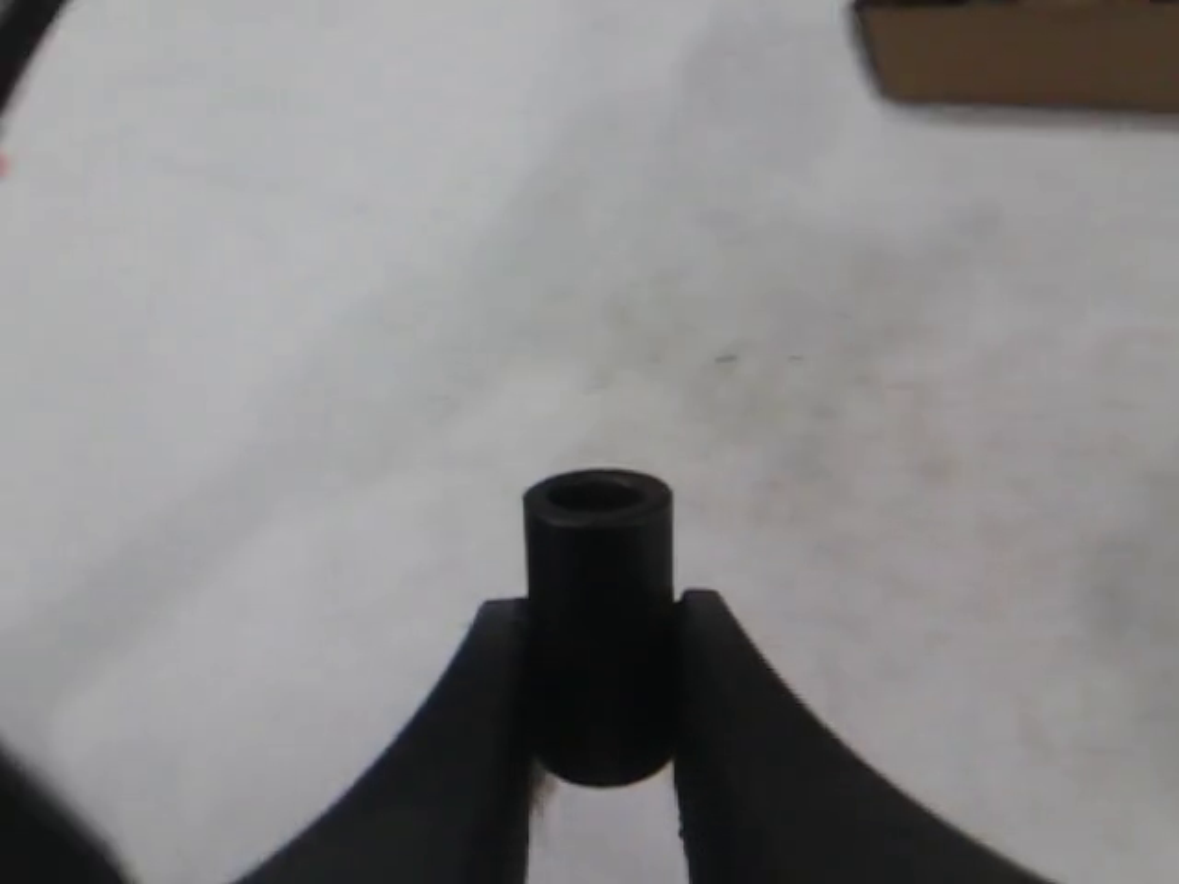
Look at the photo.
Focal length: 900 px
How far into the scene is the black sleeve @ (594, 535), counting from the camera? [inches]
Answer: 4
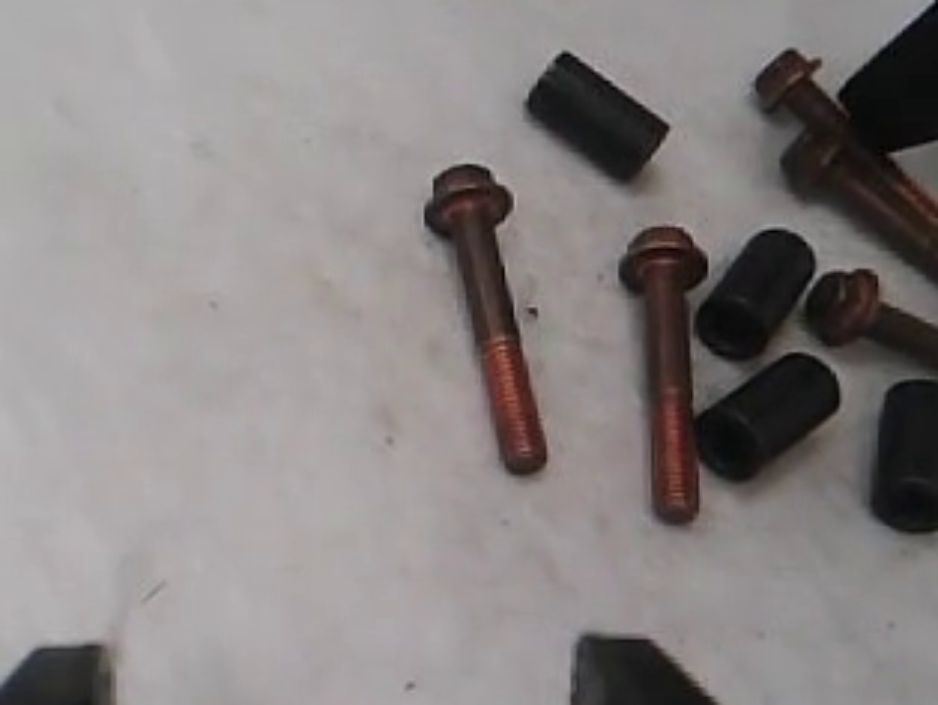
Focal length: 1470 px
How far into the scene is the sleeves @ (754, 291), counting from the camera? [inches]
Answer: 13
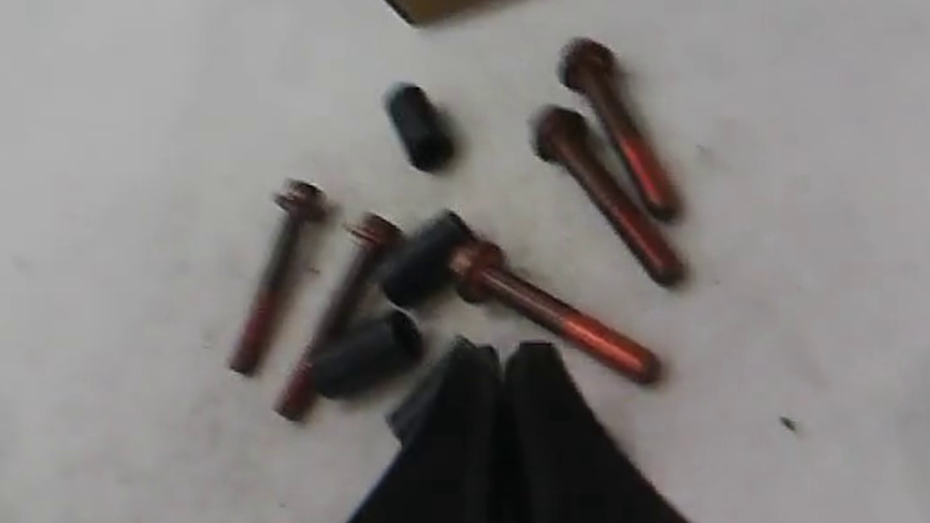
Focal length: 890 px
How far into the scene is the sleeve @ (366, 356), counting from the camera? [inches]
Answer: 11
